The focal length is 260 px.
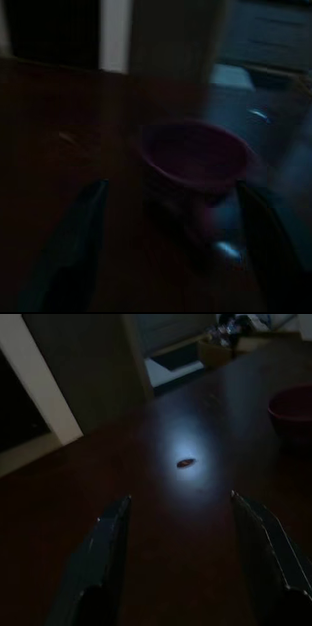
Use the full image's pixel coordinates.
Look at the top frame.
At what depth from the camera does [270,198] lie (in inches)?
3.44

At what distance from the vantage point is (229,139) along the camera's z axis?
0.221 metres

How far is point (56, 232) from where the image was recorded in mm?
74

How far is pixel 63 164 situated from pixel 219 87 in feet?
1.162

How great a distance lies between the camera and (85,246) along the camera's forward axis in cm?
7.1

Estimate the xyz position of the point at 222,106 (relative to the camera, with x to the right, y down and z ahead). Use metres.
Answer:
(0.107, -0.081, 0.434)

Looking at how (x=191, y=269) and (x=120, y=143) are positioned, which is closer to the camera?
(x=191, y=269)

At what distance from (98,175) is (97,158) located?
28 millimetres

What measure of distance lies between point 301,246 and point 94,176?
206 millimetres

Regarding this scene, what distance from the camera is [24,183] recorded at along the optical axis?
0.234 meters

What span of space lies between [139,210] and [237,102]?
308mm

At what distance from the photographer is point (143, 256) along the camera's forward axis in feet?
0.620

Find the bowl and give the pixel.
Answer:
(194,157)

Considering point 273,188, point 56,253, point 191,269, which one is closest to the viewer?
point 56,253

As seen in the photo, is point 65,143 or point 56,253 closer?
point 56,253

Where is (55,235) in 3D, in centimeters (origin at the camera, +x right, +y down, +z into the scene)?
(-2.8, 2.2, 7.3)

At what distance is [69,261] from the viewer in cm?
6.5

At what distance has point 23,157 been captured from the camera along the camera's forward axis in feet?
0.864
